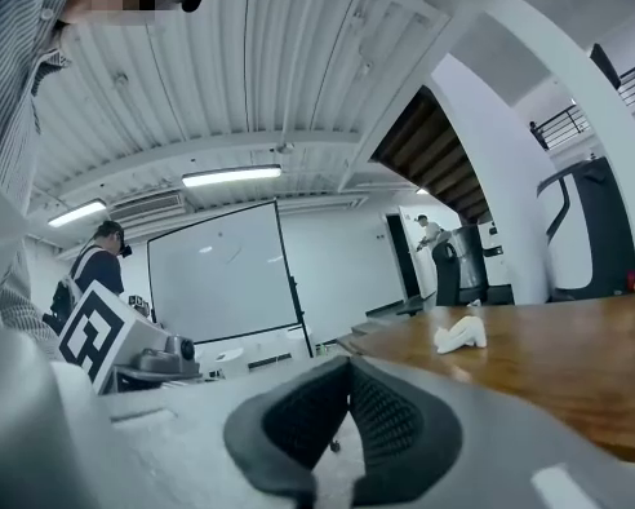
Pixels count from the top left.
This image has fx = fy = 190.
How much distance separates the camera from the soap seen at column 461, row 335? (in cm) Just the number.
43.5
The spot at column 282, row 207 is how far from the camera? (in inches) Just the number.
132.5
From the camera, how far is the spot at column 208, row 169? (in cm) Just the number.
249.6
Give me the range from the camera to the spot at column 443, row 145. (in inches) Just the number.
78.6
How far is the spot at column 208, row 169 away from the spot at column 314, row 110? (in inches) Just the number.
64.0
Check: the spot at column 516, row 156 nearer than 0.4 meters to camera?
no
